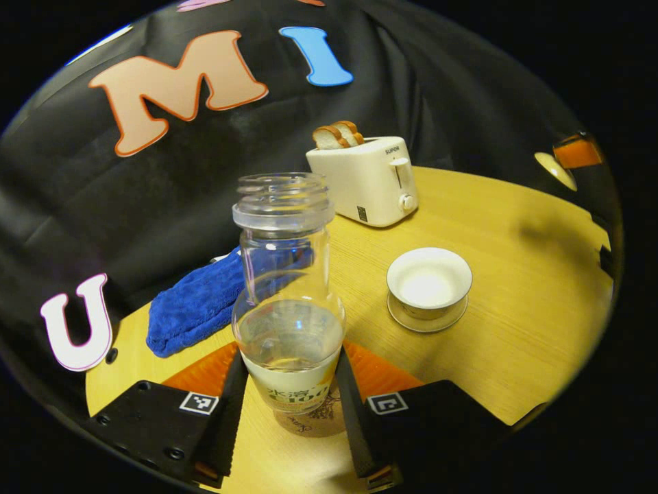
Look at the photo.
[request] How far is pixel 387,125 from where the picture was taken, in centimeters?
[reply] 55.0 cm
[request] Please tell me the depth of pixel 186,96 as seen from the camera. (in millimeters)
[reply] 241 mm
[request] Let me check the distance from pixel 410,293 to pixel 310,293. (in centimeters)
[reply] 13.3 cm
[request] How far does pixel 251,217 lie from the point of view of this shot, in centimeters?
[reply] 7.2 cm
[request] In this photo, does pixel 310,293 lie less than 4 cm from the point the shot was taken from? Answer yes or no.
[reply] no
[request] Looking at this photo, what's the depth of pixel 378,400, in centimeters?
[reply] 6.6 cm
